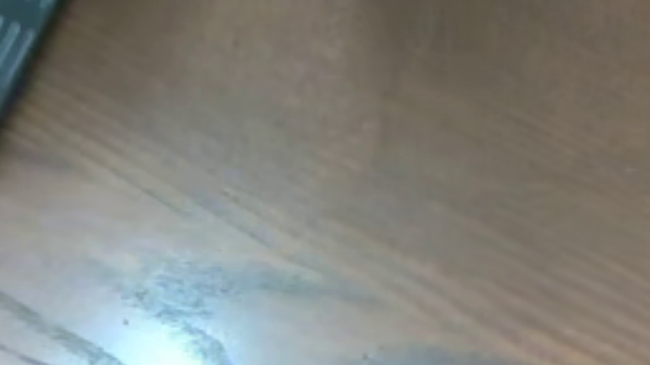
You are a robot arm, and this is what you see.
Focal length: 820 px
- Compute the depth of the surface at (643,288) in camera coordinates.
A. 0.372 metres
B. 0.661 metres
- A
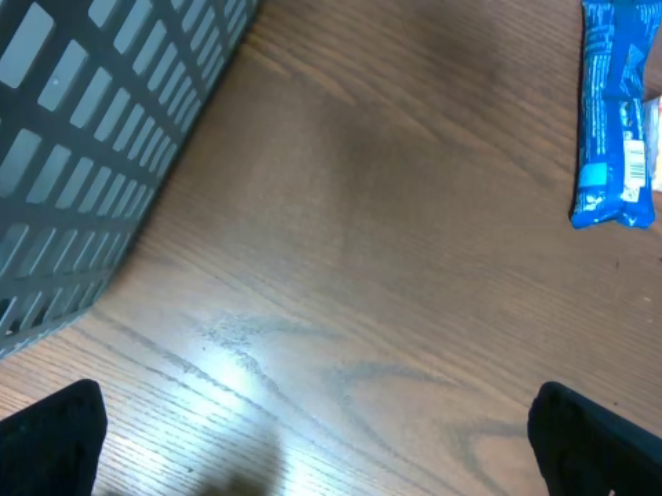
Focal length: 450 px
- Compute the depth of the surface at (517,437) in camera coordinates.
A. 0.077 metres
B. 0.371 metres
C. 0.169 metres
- B
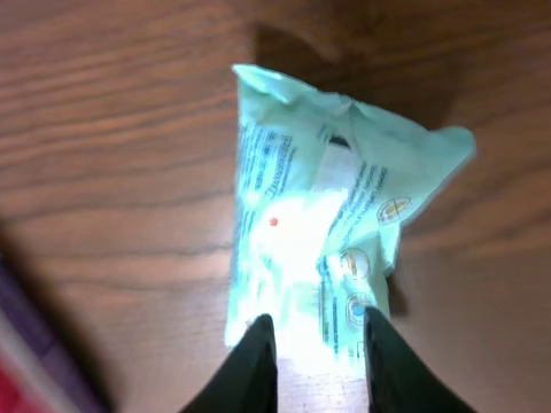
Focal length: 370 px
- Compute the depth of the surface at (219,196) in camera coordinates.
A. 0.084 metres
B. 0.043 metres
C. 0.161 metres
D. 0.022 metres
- C
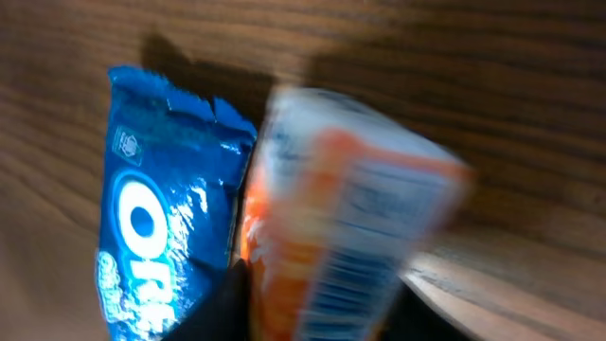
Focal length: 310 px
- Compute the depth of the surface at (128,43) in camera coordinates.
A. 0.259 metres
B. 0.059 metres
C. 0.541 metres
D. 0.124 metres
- D
